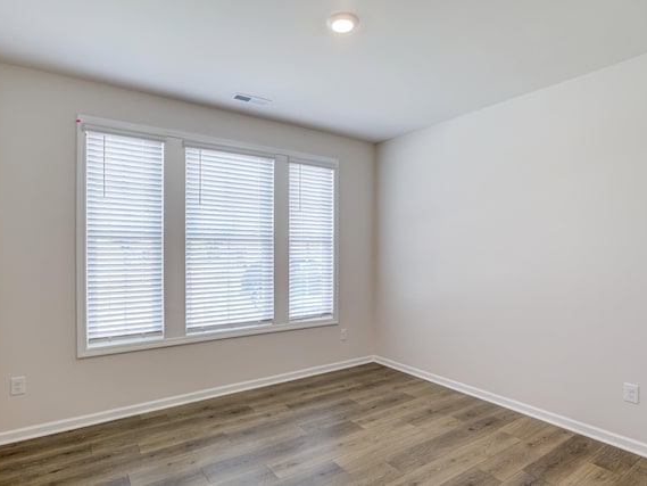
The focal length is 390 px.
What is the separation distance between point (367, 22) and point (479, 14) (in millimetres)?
603

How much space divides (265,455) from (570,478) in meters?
1.83

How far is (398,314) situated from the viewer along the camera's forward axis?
14.4ft

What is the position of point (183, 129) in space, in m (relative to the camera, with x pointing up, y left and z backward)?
(0.98, 1.21, -3.33)

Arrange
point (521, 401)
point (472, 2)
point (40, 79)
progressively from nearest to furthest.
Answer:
1. point (472, 2)
2. point (40, 79)
3. point (521, 401)

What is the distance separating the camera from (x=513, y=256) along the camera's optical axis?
3.32 m

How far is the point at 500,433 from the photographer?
2.87 meters

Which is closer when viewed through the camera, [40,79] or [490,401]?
[40,79]

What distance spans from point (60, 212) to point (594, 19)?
3.62m

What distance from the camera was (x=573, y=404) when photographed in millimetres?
2939

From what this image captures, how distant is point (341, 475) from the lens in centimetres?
232

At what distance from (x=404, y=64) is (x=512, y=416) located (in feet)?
9.28

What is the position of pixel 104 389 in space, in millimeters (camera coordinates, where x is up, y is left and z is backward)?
(-1129, 1691, -2953)

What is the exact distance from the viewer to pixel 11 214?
104 inches

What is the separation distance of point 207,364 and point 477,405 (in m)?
2.37

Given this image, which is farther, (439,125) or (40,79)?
(439,125)

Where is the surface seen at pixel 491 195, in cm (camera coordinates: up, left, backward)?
(42, -148, -349)

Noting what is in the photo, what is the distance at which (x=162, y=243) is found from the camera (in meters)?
3.22

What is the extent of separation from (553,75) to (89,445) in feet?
13.7

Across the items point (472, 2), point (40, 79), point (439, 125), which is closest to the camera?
point (472, 2)

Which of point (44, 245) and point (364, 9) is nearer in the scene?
point (364, 9)

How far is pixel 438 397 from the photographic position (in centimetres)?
355

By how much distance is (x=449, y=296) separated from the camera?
384 centimetres
